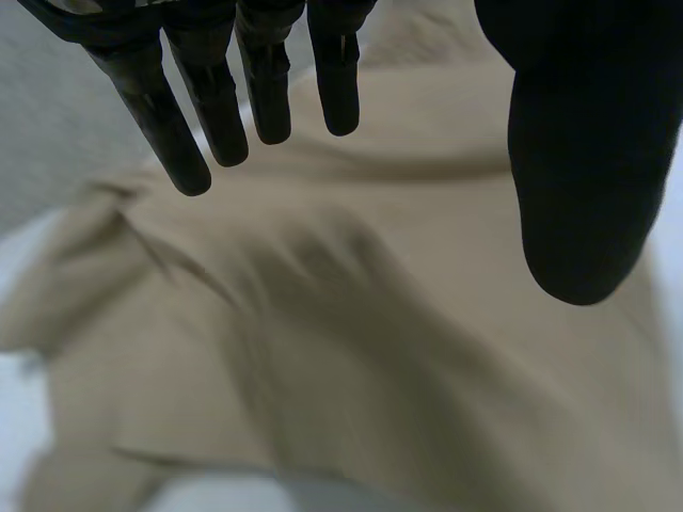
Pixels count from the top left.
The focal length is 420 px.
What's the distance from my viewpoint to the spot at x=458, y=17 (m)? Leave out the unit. 0.730
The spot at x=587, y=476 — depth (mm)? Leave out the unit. 321
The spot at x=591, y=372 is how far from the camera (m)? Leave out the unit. 0.363
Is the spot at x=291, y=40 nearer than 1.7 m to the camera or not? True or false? True
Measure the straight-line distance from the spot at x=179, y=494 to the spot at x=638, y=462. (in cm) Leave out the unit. 37.5
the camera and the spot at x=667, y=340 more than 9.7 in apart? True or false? True
